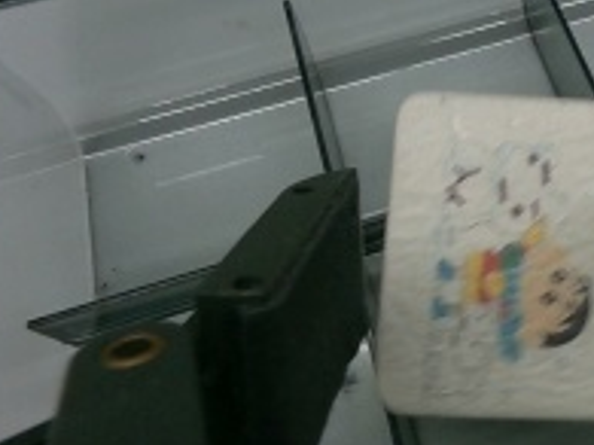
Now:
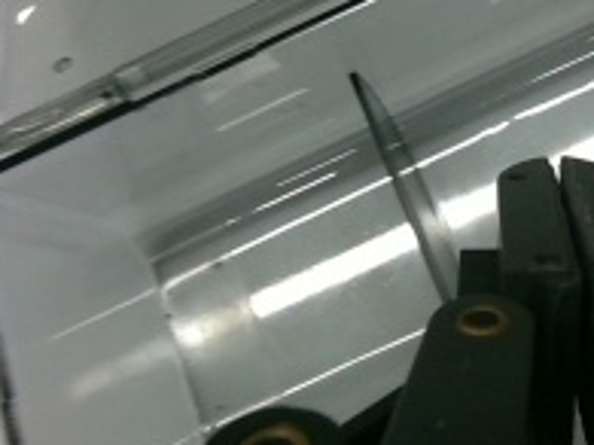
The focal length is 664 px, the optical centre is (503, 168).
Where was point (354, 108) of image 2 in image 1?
[285, 34]
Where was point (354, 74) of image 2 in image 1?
[288, 1]
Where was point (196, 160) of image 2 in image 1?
[144, 54]
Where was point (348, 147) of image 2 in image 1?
[274, 77]
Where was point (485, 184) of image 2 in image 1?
[383, 117]
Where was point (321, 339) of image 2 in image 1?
[220, 223]
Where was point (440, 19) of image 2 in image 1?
out of view
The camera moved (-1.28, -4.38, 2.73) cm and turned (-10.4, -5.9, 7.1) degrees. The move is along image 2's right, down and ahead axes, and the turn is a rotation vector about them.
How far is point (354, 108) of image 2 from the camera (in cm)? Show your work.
In image 1: (285, 34)
Lens distortion: small
Corrected for the turn = (285, 34) rotated by (10.4, 5.9, -7.1) degrees = (327, -66)
Disparity in y = -66 - 108 = -174 px
Pixels from centre = -66 - 168 = -234 px
Depth = (focal length * move down - pixels from centre * move ahead) / disparity = (664 * (-4.38) - (-234) * 2.73) / (-174) = (-2908.32 - (-638.82)) / (-174) = -2269.5 / (-174) = 13.0 cm
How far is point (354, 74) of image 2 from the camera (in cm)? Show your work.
In image 1: (288, 1)
Lens distortion: small
Corrected for the turn = (288, 1) rotated by (10.4, 5.9, -7.1) degrees = (324, -102)
Disparity in y = -102 - 74 = -176 px
Pixels from centre = -102 - 168 = -270 px
Depth = (focal length * move down - pixels from centre * move ahead) / disparity = (664 * (-4.38) - (-270) * 2.73) / (-176) = (-2908.32 - (-737.1)) / (-176) = -2171.22 / (-176) = 12.3 cm
